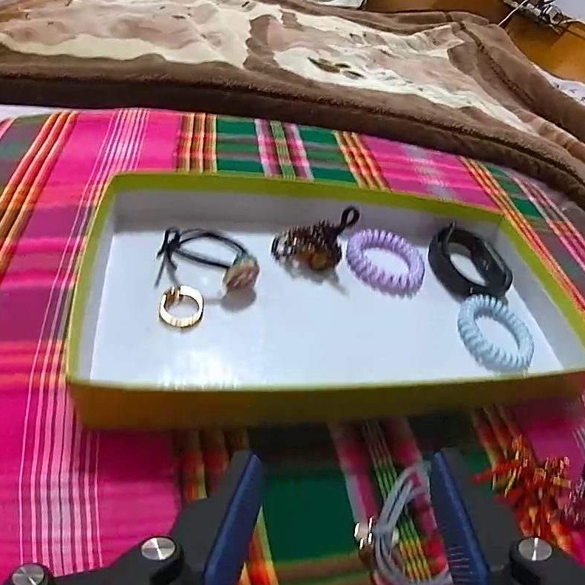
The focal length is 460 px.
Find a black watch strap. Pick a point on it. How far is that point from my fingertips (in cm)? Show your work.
Where the fingertips would meet: pixel (342, 463), depth ≈ 13.1 cm
Black watch strap: pixel (496, 274), depth ≈ 30.1 cm
Ahead = object depth − fingertip depth = 30.1 − 13.1 = 17.0 cm
Right of the fingertips ≈ 10.7 cm
Down from the fingertips ≈ -8.4 cm
Distance = √(ahead² + right² + down²) = √(17.0² + 10.7² + (-8.4)²) = 21.8 cm
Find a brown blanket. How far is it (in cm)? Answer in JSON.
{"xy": [438, 80], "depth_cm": 105.6}
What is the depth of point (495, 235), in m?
0.33
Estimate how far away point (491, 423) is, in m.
0.23
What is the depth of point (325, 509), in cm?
17.2
